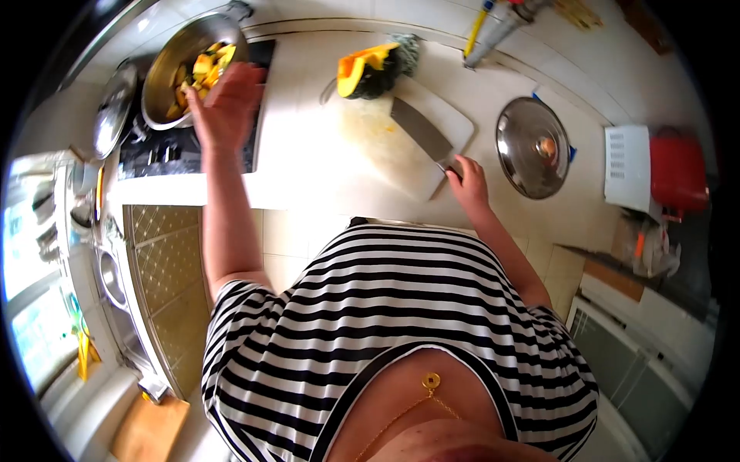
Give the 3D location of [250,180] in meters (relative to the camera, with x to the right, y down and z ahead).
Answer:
(-0.313, -0.174, 0.567)

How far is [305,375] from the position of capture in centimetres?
16.0

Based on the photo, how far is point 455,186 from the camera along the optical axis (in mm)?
481

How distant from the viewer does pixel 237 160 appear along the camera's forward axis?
305mm

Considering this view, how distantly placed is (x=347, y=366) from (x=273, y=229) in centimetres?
126.4

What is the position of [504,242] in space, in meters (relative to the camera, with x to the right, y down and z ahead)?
(0.247, -0.003, 0.372)

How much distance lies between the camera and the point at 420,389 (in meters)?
0.150

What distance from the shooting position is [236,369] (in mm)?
162

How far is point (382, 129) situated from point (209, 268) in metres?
0.474

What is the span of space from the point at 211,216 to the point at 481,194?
0.507 metres

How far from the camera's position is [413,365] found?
0.545ft

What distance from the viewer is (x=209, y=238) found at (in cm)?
31.1

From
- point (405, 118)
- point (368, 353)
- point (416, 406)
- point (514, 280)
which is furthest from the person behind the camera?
point (405, 118)

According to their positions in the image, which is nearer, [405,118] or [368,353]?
[368,353]

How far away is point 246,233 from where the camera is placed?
343mm

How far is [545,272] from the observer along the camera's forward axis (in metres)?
1.421

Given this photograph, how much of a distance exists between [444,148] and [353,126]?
229mm

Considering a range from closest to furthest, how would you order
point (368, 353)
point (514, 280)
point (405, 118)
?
point (368, 353) → point (514, 280) → point (405, 118)

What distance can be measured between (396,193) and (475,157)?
285 millimetres

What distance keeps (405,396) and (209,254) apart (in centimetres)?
33.7

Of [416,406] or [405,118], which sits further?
[405,118]

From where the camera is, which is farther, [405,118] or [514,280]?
[405,118]

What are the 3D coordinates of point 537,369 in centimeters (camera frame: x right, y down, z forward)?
(14.9, 10.9, 14.2)
